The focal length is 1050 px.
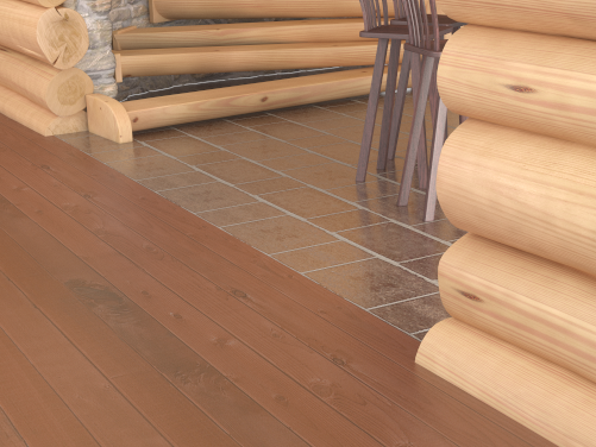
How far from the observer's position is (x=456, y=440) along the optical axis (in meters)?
3.26

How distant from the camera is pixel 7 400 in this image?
3.56 m

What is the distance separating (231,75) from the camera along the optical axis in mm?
9686

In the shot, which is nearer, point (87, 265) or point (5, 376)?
point (5, 376)

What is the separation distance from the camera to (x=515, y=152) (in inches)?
132

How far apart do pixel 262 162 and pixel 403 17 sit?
123 cm

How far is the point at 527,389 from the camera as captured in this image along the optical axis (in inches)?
133

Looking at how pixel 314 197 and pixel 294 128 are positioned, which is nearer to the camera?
pixel 314 197

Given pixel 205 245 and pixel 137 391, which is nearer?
pixel 137 391

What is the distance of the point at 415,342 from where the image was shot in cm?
398

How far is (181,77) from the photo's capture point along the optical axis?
9.43 meters

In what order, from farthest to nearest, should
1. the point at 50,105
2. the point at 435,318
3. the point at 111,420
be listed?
the point at 50,105, the point at 435,318, the point at 111,420

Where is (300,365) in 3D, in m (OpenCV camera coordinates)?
(0.01, 0.52, 3.80)

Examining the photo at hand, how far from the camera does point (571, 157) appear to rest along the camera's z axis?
125 inches

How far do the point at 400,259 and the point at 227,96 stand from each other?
10.7 ft

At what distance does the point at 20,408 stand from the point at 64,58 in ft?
14.2

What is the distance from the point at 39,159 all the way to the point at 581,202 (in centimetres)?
455

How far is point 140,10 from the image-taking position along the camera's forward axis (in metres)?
8.93

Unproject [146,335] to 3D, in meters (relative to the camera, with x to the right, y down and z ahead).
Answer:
(-0.59, 0.44, 4.08)

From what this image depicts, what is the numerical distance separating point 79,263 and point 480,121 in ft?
7.07

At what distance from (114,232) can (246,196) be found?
2.94ft

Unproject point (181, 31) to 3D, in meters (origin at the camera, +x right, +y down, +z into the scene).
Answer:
(-0.93, -1.53, 8.52)

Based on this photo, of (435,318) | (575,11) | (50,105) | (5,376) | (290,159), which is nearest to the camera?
(575,11)
